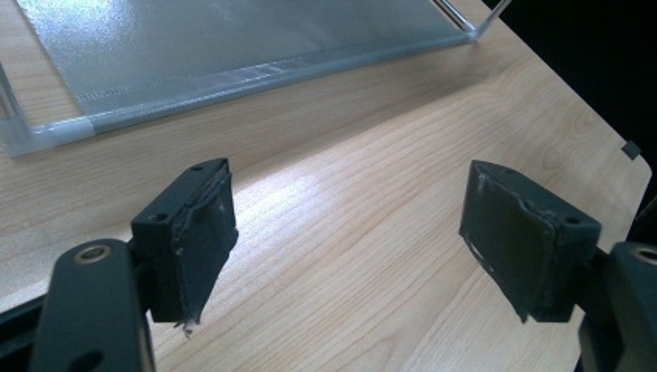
The range from the camera to the surface at [532, 96] is 428 mm.
When the surface at [608, 189] and the surface at [456, 211] are compared by camera distance, the farther is the surface at [608, 189].
The surface at [456, 211] and the shoe rack @ [234, 53] sit about 207 mm from each other.
Measured from the camera, the farther of the surface at [127, 127] and the shoe rack @ [234, 53] is the shoe rack @ [234, 53].
